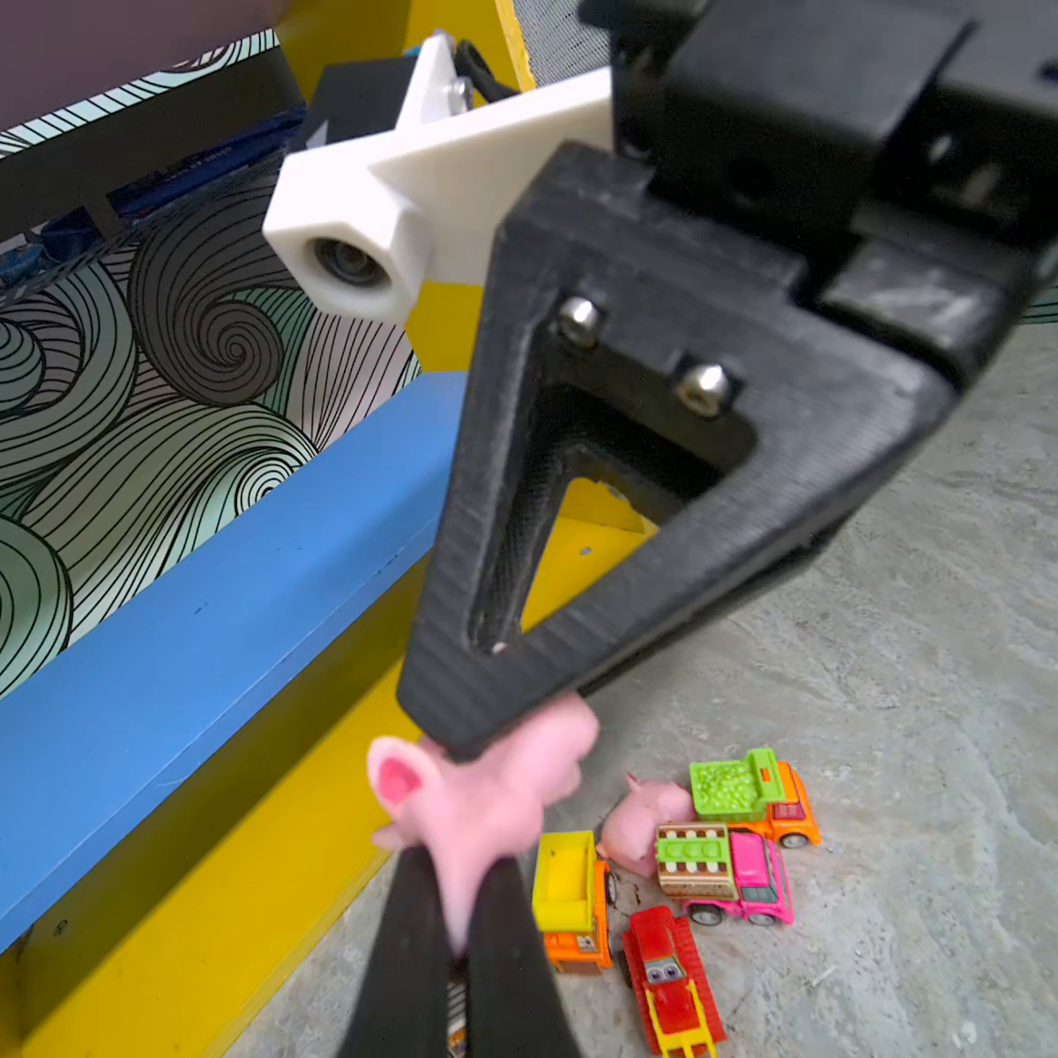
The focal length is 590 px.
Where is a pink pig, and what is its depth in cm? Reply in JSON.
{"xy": [463, 809], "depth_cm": 9.1}
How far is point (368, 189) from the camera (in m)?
0.135
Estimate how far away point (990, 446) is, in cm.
39.0
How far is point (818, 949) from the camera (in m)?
0.235
